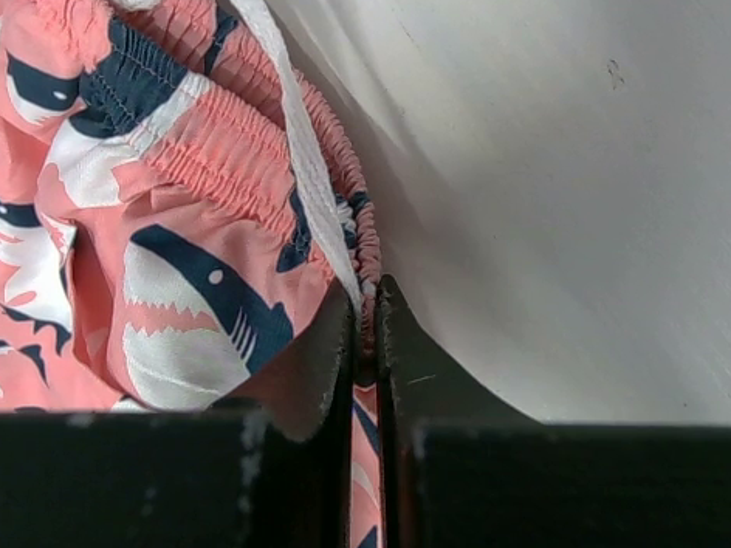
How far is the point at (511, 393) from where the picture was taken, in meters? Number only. 0.159
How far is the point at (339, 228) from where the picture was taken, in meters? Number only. 0.143
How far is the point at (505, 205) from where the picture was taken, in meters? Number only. 0.145
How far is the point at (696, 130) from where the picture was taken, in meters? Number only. 0.115
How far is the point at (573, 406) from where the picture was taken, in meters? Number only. 0.149
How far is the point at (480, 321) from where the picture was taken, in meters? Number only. 0.159
